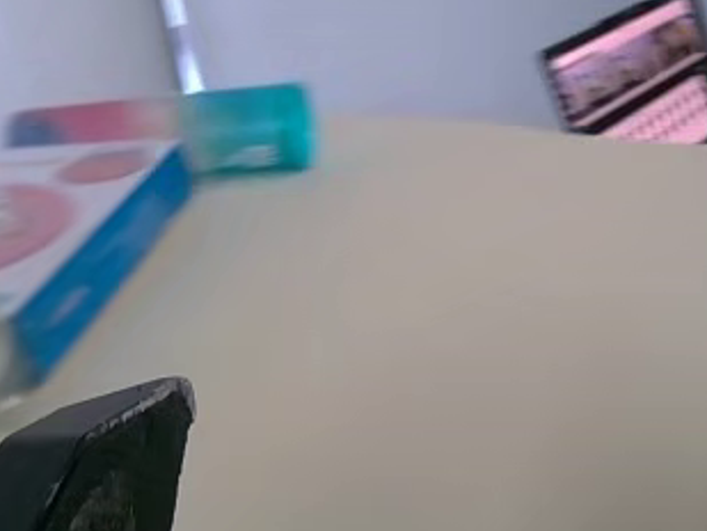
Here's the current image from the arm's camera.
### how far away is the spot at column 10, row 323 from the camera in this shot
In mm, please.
451

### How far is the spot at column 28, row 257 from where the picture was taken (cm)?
51.8

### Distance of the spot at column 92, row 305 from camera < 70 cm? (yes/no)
yes

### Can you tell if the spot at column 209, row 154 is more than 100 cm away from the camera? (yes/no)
no

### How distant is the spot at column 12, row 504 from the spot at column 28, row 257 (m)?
0.477

